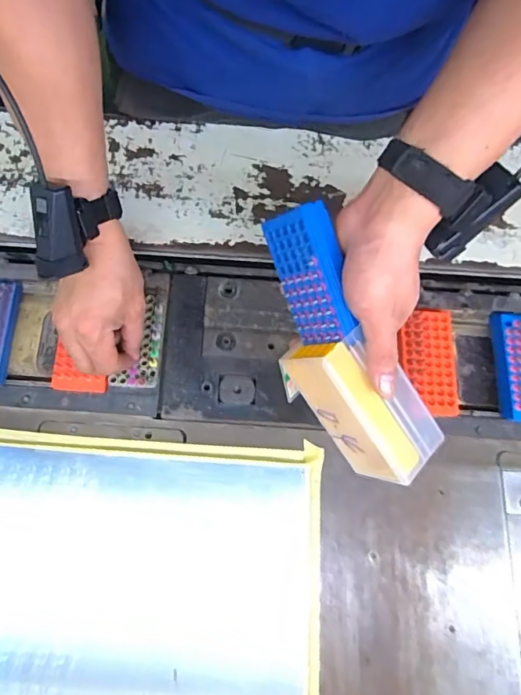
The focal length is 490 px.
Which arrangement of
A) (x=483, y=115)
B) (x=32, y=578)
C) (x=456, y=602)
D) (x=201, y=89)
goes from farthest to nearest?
(x=456, y=602) > (x=32, y=578) > (x=201, y=89) > (x=483, y=115)

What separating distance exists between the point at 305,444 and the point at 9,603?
1.041 ft

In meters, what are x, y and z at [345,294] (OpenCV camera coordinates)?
(0.061, -0.042, 0.373)

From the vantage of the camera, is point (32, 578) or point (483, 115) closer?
point (483, 115)

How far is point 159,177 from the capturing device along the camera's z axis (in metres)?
0.511

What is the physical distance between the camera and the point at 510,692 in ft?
1.649

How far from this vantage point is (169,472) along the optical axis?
19.93 inches

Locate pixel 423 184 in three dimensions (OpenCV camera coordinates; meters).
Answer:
(0.106, -0.110, 0.329)

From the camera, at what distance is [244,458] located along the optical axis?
1.695 feet

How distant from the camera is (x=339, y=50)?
355 mm

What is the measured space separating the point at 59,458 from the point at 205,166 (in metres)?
0.344

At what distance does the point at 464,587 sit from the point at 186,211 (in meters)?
0.459

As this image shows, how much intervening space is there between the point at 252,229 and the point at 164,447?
0.245m

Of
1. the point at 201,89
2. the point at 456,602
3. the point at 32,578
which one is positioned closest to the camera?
the point at 201,89

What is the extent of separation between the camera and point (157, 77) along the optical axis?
1.427 feet

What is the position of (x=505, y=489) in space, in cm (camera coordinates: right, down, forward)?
(24.4, 13.9, 54.3)

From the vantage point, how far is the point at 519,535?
0.534 meters

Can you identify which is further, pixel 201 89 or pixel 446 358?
pixel 446 358

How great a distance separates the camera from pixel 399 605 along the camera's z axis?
0.505 m

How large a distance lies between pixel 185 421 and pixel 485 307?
359mm

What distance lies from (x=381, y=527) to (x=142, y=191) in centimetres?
42.5

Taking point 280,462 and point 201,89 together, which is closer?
point 201,89

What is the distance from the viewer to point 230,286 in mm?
544
